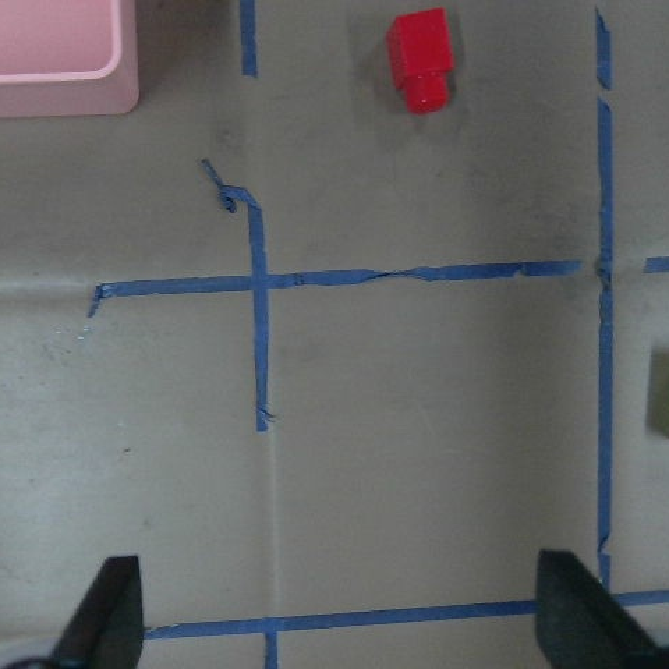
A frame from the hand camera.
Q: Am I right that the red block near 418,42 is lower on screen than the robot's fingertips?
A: no
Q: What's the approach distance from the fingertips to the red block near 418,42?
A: 26.2 centimeters
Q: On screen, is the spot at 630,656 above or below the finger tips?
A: below
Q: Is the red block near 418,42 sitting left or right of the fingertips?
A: right
